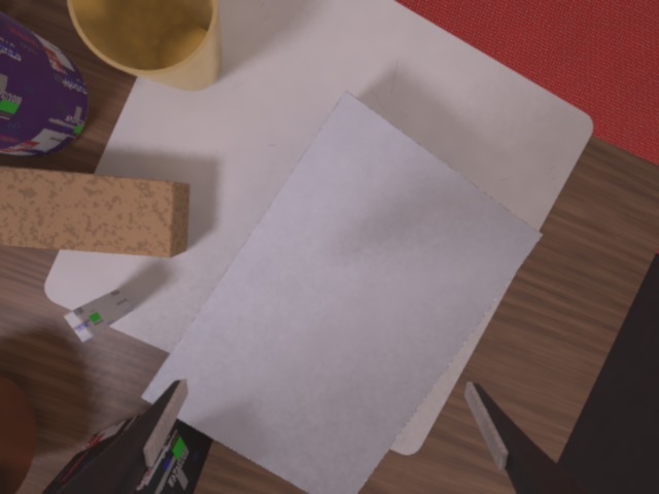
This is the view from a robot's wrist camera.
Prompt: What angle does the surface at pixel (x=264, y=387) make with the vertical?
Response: 90 degrees.

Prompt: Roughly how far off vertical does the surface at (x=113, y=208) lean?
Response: 90 degrees.

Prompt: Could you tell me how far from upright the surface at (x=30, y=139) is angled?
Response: 0 degrees.

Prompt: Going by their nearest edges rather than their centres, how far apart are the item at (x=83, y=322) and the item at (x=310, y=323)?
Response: 4.0 cm.

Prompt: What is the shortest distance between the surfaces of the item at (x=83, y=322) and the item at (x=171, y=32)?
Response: 12.9 cm.

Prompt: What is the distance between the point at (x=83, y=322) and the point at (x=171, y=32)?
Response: 18.4 cm.

